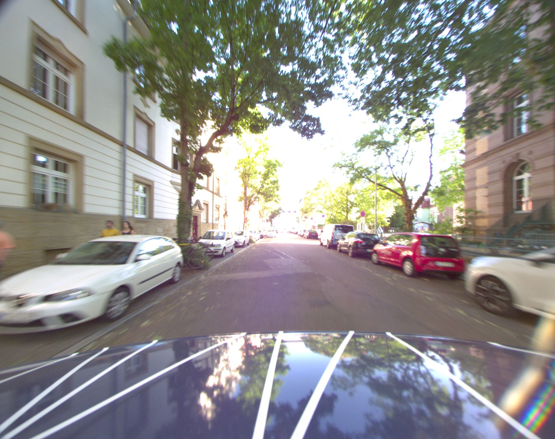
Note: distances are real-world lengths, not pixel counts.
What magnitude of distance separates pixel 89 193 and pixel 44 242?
2184mm

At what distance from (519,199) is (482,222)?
251 cm

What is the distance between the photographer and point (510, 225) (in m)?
12.7

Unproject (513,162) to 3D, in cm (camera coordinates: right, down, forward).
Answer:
(1410, -338, 1234)

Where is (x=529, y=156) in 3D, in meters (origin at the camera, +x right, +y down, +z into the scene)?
(13.94, -3.49, 11.43)

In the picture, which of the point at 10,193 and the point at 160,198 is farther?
the point at 160,198

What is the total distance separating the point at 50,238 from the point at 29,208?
0.95 metres

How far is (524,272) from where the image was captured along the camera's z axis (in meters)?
3.32

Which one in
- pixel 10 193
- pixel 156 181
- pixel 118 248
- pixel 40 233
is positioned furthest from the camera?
pixel 156 181

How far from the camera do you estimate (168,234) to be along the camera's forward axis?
12.5 metres

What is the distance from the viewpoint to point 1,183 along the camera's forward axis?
5.24 meters

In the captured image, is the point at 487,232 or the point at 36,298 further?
the point at 487,232

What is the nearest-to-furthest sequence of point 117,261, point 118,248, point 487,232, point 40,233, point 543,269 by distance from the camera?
point 543,269
point 117,261
point 118,248
point 40,233
point 487,232

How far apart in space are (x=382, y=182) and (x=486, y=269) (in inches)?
659

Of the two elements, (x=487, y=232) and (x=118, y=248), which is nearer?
(x=118, y=248)

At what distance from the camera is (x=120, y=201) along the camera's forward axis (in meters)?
8.96

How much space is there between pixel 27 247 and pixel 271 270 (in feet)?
22.8

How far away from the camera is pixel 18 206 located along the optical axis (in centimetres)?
556

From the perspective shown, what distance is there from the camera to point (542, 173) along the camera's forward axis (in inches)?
422

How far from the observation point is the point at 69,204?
23.1ft

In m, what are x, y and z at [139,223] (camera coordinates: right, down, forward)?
(-6.57, 0.23, 10.07)

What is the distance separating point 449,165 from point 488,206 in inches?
624

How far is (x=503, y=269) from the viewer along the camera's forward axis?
3.67 m
